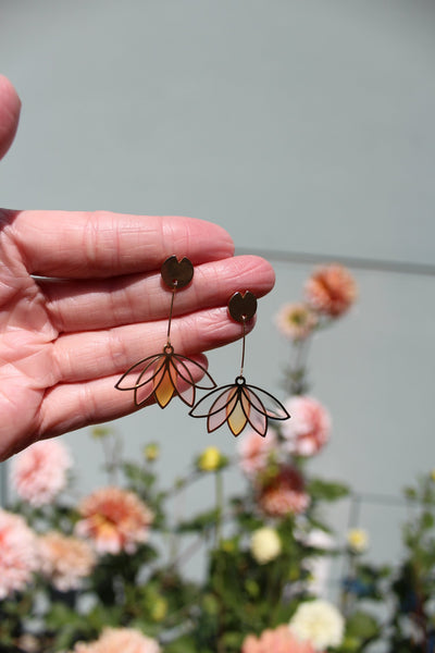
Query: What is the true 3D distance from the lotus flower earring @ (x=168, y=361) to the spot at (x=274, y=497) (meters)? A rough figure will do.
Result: Looks like 0.09 m.
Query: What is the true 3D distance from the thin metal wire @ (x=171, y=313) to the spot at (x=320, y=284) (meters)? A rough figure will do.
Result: Looks like 0.11 m.
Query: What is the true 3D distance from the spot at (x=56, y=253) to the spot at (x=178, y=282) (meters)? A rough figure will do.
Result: Looks like 0.04 m.
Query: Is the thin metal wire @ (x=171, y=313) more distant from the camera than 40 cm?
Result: no
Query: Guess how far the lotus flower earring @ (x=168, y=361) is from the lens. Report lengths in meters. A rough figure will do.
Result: 0.23 m.
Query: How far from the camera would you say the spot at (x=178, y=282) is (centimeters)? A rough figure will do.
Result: Looks like 23 cm.
